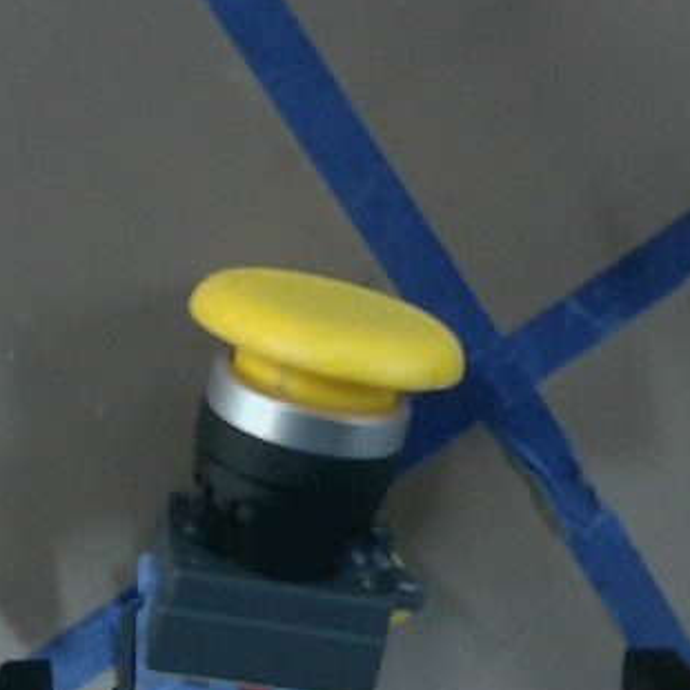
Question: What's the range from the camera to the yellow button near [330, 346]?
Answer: 0.133m

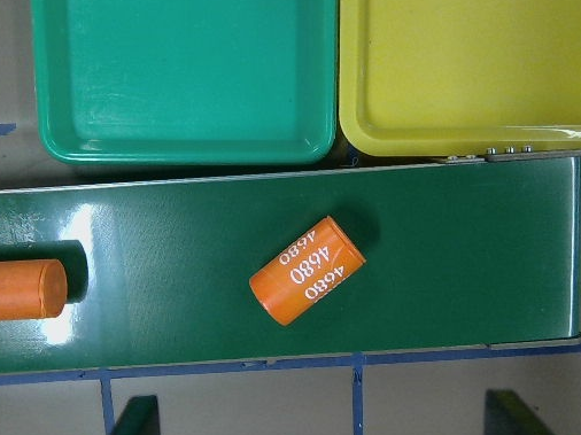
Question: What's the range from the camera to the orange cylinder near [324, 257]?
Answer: 0.399m

